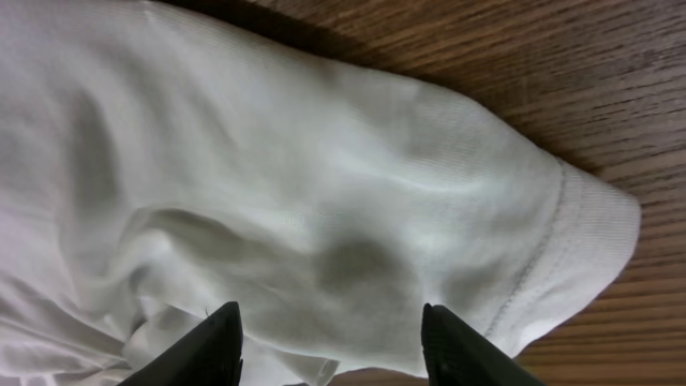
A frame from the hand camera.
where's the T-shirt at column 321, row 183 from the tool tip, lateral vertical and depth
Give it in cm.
0.5 to the left, 3.2 up, 2.0 forward
